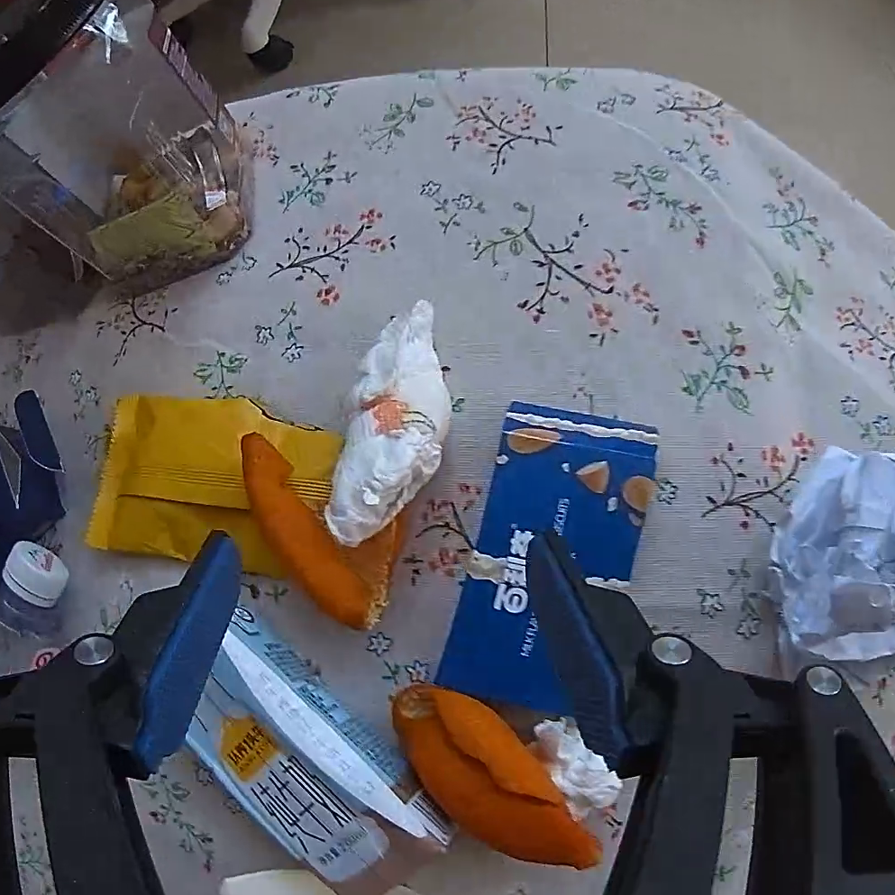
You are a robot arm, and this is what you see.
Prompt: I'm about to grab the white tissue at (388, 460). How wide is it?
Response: 32 millimeters

